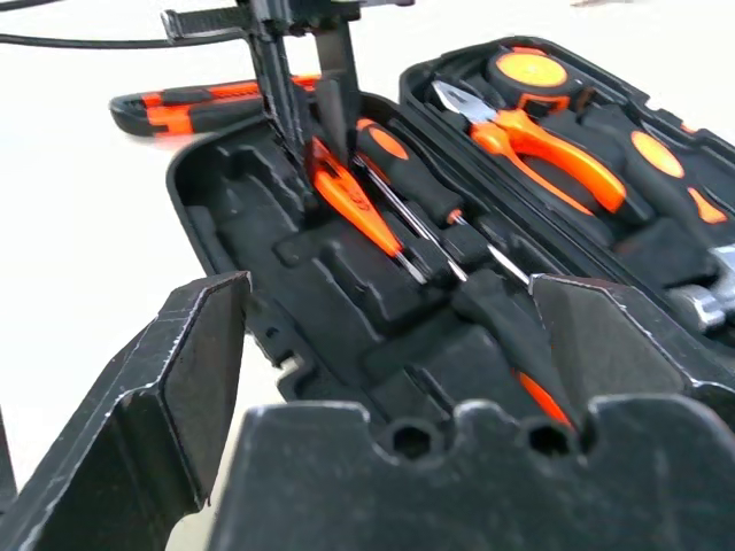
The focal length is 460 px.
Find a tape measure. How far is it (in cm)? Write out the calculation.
Pixel: (530, 69)
Endpoints: (491, 59), (569, 103)
Apparent size = sqrt((569 - 491)^2 + (103 - 59)^2) = 90 px
Real size: about 5.8 cm
Depth = focal length * real size / apparent size = 460 * 5.8 / 90 = 29.6 cm
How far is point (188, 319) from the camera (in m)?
0.07
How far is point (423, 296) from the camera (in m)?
0.20
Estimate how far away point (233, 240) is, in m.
0.22
